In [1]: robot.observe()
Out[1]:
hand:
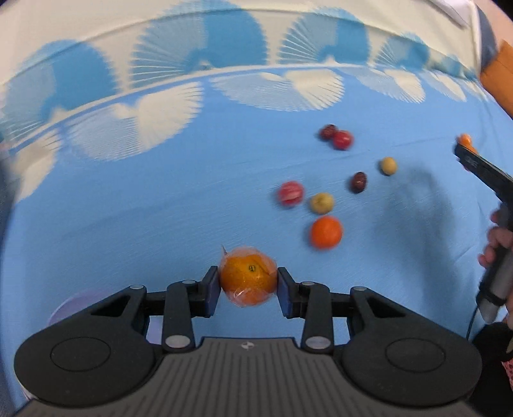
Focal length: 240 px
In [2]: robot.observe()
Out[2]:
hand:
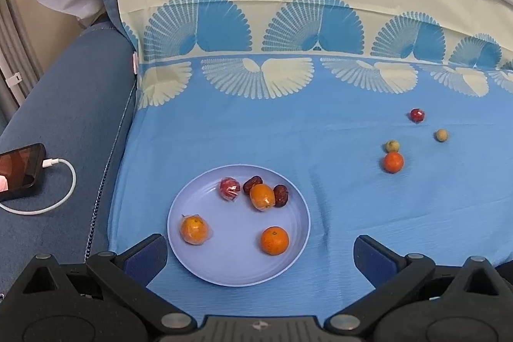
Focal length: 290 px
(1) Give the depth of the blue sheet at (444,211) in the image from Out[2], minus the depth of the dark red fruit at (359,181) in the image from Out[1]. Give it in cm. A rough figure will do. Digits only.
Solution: 13
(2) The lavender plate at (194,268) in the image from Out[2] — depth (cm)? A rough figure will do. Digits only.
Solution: 35
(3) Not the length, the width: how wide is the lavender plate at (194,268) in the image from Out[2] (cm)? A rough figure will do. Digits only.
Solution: 20
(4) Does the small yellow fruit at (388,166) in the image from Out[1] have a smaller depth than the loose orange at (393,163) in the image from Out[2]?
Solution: Yes
